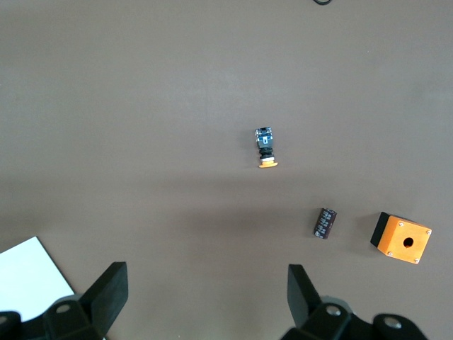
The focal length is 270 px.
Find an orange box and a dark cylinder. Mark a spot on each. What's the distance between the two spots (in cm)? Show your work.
Orange box: pixel (401, 238), depth ≈ 54.6 cm
Dark cylinder: pixel (325, 222), depth ≈ 57.9 cm
Gap across the image ≈ 14.6 cm
Depth gap = 57.9 - 54.6 = 3.3 cm
Total distance = √(gap across the image² + depth gap²) = √(14.6² + 3.3²) = 15.0 cm
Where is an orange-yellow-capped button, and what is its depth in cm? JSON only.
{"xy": [266, 147], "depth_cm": 55.0}
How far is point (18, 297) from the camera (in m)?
0.517
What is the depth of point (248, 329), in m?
0.646
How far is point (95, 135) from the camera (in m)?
0.582
